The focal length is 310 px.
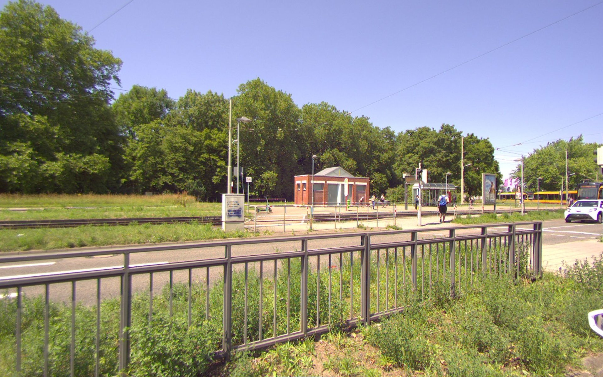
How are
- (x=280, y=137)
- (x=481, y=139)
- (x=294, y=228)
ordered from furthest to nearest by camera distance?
(x=481, y=139), (x=280, y=137), (x=294, y=228)

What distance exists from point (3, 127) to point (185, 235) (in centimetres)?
3900

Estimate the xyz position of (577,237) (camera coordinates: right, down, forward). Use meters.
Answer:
(9.75, 1.58, 11.03)

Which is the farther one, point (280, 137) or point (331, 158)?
point (331, 158)

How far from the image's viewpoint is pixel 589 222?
58.2ft

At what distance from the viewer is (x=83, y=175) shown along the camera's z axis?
37532mm

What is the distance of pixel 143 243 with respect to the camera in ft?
30.7

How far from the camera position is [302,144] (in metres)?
65.7

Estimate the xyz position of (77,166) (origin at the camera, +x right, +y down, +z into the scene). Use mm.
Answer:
(-26012, -2697, 35571)

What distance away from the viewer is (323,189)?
3360 cm

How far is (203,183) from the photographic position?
50812mm

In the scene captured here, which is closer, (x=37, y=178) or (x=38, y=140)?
(x=37, y=178)

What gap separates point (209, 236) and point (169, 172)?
4389cm

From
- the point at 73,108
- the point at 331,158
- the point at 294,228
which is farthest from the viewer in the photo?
the point at 331,158

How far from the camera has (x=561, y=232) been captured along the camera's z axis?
13.0m

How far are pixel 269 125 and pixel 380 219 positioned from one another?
42.4m

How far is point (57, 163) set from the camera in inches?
1310

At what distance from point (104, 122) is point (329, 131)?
4952 cm

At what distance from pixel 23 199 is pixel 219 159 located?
2543cm

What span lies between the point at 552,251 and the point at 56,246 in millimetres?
12685

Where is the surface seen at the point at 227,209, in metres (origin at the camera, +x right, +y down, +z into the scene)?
(-2.80, 0.66, 11.33)

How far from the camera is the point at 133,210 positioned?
1863 cm

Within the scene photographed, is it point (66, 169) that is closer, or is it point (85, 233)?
point (85, 233)
